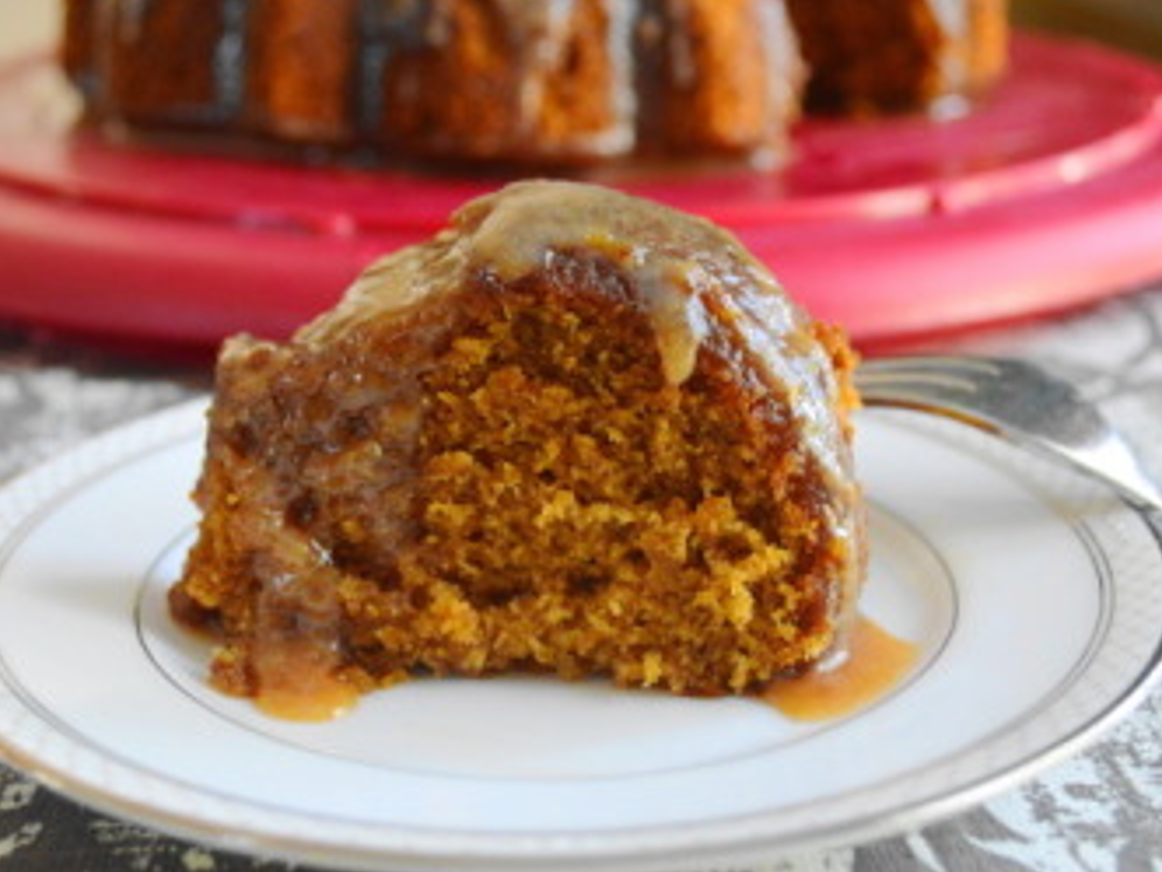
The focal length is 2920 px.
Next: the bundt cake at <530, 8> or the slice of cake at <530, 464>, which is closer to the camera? The slice of cake.
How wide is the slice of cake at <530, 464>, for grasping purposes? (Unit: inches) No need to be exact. About 4 inches.
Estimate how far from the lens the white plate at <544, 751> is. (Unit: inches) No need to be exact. About 16 inches.
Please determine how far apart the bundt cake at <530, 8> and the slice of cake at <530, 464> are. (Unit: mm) About 250 millimetres.
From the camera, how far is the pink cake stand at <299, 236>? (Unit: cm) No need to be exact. About 61 centimetres.
